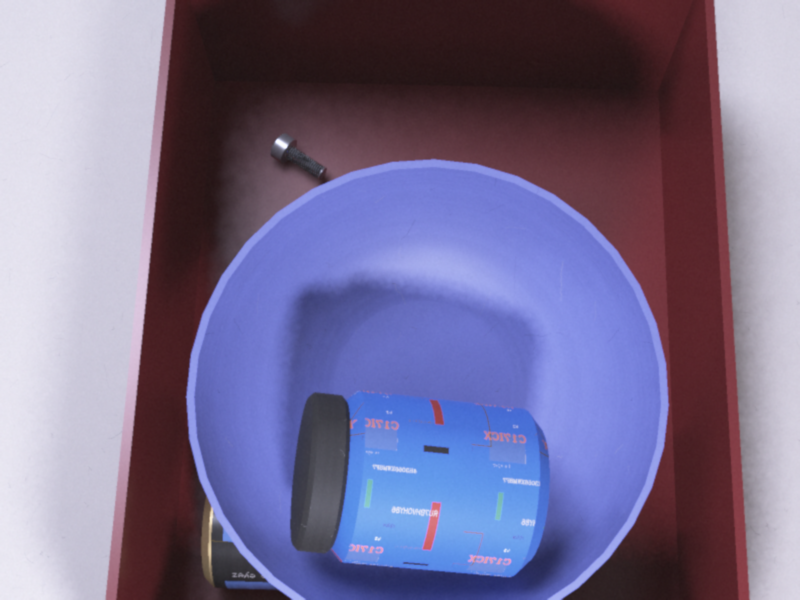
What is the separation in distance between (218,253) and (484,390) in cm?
19.4

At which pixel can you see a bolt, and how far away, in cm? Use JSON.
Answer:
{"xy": [296, 156], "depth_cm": 69.4}

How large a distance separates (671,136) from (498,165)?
0.311 ft

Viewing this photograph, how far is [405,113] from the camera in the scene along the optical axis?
71.3 cm

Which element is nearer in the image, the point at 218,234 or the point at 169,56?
the point at 169,56

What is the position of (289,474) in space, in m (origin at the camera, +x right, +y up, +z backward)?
(-0.048, -0.076, -0.552)

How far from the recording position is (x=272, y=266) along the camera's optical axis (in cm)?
53.4

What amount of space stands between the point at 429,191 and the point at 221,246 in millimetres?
190

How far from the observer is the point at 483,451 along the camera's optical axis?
19.52 inches

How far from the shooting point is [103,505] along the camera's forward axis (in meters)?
0.646

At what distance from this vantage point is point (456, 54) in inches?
26.98

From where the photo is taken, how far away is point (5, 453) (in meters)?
0.655

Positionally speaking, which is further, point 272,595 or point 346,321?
point 272,595

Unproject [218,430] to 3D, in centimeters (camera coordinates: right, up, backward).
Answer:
(-7.6, -5.4, -53.0)

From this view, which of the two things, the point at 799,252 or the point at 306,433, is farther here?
the point at 799,252

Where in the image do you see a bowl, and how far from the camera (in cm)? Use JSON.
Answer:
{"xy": [435, 326], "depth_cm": 56.3}

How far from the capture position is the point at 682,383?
2.071ft

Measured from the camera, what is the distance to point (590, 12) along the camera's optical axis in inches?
25.27

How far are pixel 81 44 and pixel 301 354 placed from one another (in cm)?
28.2
